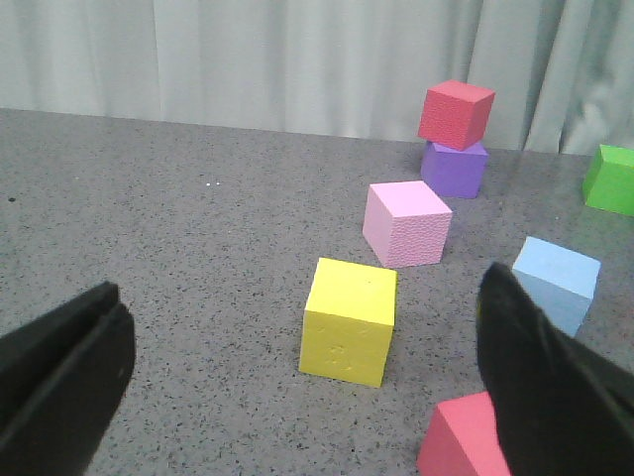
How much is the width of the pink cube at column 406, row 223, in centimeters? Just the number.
9
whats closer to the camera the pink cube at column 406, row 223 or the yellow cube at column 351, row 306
yellow cube
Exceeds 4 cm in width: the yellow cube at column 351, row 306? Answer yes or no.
Yes.
